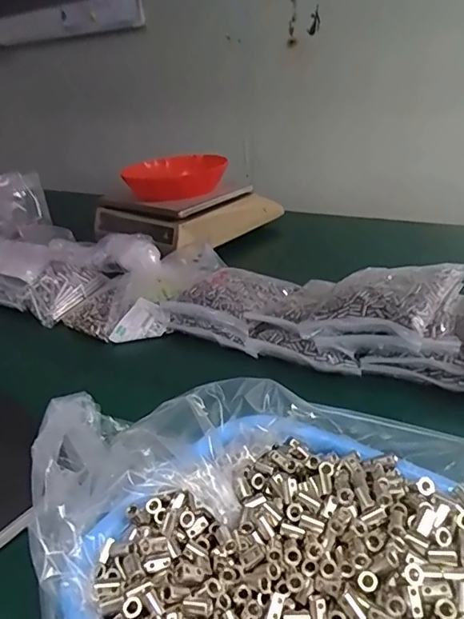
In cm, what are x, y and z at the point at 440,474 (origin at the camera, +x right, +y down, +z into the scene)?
(13.5, 10.7, 31.9)

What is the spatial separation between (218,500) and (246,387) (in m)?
0.091

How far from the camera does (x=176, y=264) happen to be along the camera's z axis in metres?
0.815

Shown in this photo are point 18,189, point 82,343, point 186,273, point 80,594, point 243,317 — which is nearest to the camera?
point 80,594

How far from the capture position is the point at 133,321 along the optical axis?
2.327 feet

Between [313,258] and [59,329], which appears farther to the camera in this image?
[313,258]

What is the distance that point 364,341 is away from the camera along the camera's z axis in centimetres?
54.6

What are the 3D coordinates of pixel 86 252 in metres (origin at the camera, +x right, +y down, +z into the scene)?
(-0.246, -0.096, 0.827)

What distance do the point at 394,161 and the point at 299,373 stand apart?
1.993 meters

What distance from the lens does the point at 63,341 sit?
745 mm

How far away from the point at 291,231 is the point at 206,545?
102.3 cm

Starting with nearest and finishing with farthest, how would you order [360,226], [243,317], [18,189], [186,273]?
[243,317], [186,273], [18,189], [360,226]

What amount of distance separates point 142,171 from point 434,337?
0.748 m

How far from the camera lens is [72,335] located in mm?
751

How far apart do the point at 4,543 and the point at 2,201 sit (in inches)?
33.95

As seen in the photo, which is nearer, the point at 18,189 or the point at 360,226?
the point at 18,189

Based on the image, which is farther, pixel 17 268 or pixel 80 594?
pixel 17 268

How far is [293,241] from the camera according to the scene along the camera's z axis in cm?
127.0

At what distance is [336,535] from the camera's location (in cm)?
28.7

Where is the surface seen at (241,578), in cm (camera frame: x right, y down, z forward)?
(0.5, 15.4, 28.2)

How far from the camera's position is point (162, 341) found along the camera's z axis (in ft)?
2.302

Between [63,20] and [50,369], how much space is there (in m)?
2.105

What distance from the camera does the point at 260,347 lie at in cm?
62.1
